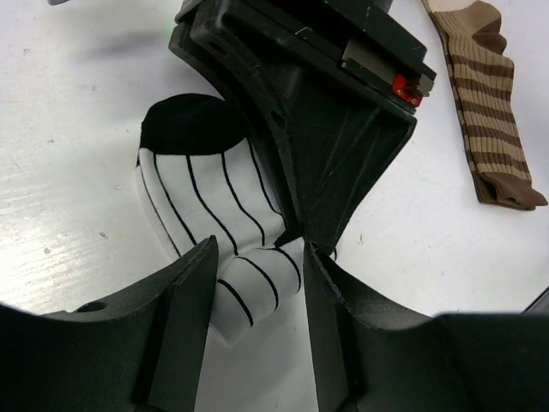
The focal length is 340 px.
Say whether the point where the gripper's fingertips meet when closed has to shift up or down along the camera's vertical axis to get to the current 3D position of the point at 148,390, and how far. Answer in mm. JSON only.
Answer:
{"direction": "down", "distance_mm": 21}

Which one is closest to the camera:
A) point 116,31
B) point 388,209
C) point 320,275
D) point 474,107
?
point 320,275

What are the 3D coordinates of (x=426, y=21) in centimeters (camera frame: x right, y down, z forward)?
(14.7, -18.0, 31.9)

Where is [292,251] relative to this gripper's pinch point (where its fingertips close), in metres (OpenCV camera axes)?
(0.015, 0.004, 0.017)

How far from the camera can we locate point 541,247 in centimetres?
29.9

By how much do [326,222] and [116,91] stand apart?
0.424 feet

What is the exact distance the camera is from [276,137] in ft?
0.469

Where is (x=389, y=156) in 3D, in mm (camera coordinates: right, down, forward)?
(54, -24, 156)

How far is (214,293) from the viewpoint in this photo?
0.141m

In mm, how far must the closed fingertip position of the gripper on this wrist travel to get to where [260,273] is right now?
13

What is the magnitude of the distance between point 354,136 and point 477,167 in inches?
7.38

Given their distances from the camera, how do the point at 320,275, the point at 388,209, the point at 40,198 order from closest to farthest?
1. the point at 320,275
2. the point at 40,198
3. the point at 388,209

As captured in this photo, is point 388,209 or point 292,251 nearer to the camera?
point 292,251

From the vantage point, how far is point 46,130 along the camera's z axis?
0.157 metres

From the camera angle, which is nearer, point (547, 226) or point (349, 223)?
point (349, 223)

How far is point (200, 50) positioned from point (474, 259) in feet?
0.803

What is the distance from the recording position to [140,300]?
8.0 centimetres

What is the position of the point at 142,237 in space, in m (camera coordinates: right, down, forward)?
(-0.063, 0.014, 0.163)

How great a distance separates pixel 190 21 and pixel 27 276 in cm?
12.6

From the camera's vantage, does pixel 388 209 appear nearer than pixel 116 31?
No

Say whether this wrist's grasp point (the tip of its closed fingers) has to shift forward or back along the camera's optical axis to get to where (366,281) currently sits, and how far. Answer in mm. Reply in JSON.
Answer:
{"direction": "forward", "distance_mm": 61}

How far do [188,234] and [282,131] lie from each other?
67 millimetres

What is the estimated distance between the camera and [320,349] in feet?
0.316

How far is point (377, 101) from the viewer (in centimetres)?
13.9

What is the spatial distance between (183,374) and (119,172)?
0.356 ft

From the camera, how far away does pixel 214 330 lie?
0.477 ft

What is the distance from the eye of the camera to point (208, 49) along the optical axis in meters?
0.121
